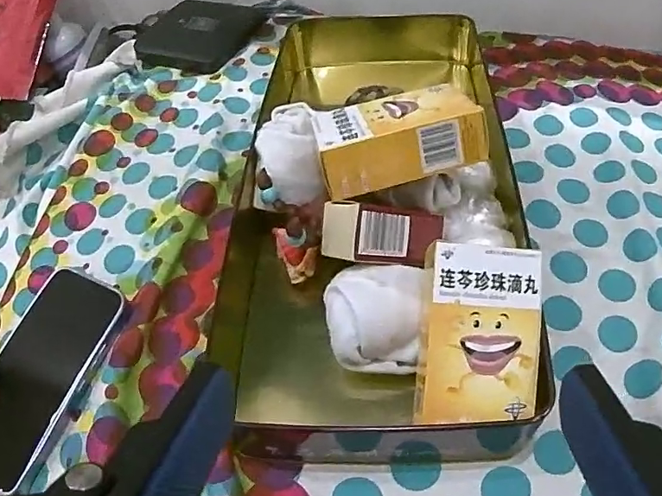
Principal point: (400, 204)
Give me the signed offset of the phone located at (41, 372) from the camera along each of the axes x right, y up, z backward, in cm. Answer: (-21.2, -9.0, -25.7)
